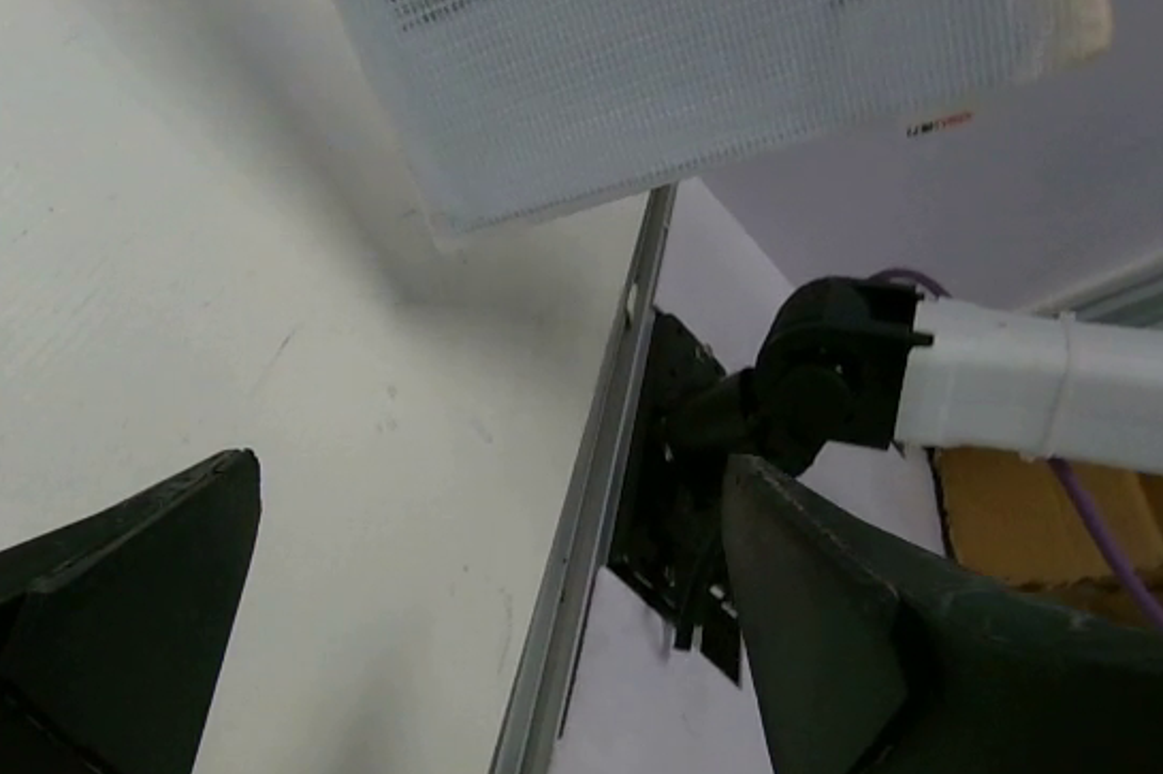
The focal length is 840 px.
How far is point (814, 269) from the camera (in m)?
0.727
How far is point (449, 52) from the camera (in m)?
0.290
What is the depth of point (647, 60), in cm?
27.6
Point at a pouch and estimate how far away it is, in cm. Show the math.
Pixel: (703, 9)
Edge pixels: (355, 45), (1106, 45)
Apparent size = 1106 - 355 = 751 px
Actual size ~ 23.5 cm
Distance from the camera = focal length * actual size / apparent size = 840 * 23.5 / 751 = 26.3 cm
